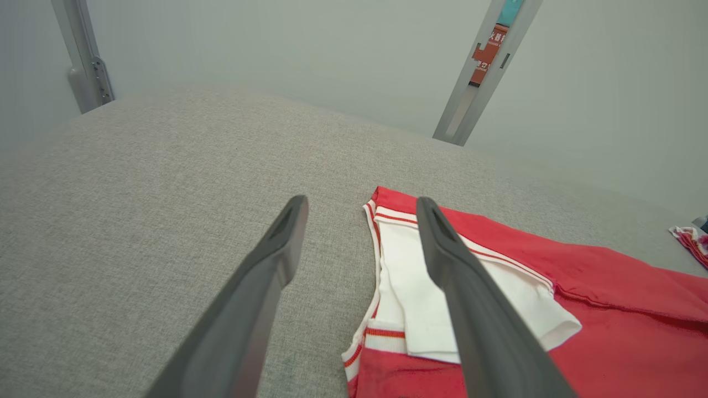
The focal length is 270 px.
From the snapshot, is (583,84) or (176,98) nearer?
(176,98)

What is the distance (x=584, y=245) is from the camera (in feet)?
0.944

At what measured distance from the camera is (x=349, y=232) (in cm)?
24.3

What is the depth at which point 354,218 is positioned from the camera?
0.257 m

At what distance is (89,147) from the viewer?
263mm

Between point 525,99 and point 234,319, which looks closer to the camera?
point 234,319

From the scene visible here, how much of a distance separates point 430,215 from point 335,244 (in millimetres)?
150

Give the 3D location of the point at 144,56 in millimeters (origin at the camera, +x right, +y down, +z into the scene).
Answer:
(-565, -361, 700)

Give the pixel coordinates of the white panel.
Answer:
(421,298)

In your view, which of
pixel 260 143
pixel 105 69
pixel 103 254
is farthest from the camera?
pixel 105 69

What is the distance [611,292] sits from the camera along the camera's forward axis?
0.244 metres

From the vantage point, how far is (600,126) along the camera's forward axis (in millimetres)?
699

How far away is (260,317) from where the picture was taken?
0.212ft

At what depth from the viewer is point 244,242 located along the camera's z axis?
0.214 m

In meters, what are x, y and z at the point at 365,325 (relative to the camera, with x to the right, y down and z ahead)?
(0.008, 0.089, 0.174)

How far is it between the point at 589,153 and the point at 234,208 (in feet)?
3.098

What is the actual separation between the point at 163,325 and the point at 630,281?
16.27 inches

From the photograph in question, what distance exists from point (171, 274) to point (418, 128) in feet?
2.272
